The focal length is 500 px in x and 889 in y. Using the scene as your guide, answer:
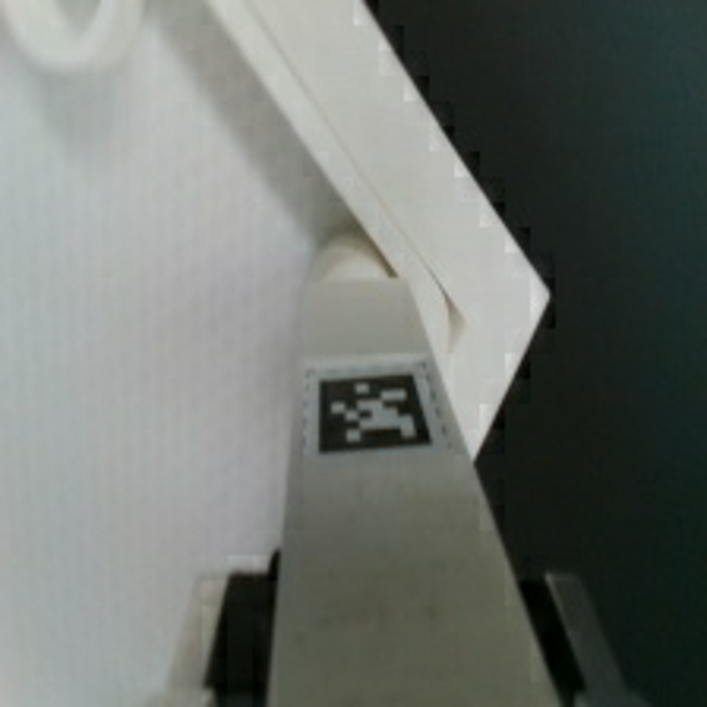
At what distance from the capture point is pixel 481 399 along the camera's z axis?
167mm

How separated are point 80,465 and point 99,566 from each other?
0.024 meters

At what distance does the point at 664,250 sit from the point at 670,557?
0.258ft

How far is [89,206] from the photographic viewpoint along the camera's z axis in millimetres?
167

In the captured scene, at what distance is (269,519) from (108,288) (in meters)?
0.074

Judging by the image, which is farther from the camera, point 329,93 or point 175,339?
point 175,339

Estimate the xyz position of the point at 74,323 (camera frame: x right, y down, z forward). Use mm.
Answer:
(-98, -5, 173)

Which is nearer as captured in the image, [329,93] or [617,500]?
[329,93]

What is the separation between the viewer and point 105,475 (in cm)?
18.3

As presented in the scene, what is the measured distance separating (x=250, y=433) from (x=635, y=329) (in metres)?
0.152

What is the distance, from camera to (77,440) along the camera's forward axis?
7.07 inches

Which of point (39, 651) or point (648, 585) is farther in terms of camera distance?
point (648, 585)

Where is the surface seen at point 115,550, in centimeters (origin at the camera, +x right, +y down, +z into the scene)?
(-9.1, 4.3, 18.8)

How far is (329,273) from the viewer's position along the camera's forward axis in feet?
0.527

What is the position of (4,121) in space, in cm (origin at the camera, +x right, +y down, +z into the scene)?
(-11.3, -4.1, 16.0)

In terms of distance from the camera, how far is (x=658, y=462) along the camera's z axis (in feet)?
0.689

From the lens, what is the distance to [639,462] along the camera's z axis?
20.9 centimetres

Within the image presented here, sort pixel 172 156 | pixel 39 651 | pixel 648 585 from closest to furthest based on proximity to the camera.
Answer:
pixel 172 156 < pixel 39 651 < pixel 648 585

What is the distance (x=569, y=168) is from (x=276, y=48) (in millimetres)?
111

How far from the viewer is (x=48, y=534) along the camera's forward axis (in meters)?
0.184

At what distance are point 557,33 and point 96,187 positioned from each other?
16.1cm

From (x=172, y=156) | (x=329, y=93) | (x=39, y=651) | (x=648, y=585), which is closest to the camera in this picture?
(x=329, y=93)

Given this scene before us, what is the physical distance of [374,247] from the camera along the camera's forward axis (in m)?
0.163
